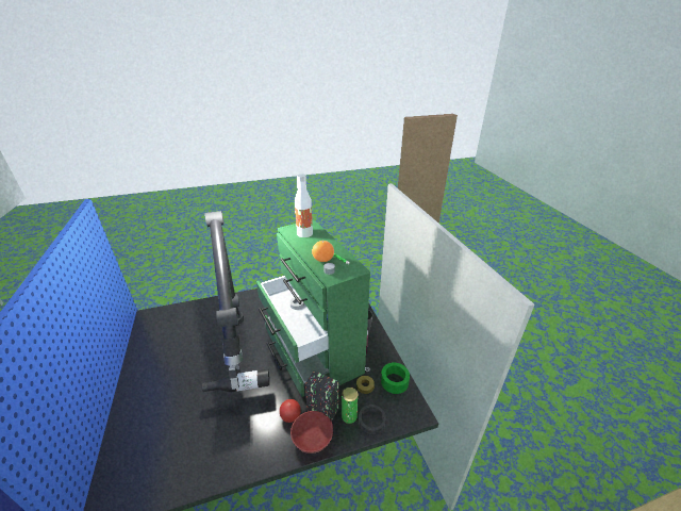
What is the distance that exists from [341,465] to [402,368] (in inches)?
35.63

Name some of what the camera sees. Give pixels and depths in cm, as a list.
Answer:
- can (349, 405): 114.6 cm
- bowl (312, 431): 117.9 cm
- bottle (303, 209): 124.4 cm
- box (322, 394): 114.3 cm

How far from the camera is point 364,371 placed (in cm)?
137.4

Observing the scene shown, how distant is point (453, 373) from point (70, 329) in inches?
54.61

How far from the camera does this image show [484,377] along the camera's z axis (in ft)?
4.07

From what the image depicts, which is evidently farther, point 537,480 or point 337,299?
point 537,480

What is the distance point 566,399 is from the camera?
220.5 centimetres

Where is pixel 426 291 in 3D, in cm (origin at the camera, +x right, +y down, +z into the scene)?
(38.5, 16.0, 156.1)

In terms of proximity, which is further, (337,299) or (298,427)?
(298,427)

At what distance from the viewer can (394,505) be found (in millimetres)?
1717

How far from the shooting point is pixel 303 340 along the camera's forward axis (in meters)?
1.26

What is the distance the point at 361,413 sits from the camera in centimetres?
121.3

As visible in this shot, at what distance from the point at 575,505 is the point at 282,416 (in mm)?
1611

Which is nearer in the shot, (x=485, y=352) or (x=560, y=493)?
(x=485, y=352)

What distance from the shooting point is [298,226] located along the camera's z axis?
129.0 cm

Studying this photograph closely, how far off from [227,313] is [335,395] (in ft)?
1.52

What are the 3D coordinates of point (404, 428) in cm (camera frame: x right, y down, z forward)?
(22.1, 59.4, 119.2)

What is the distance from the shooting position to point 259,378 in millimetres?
1241
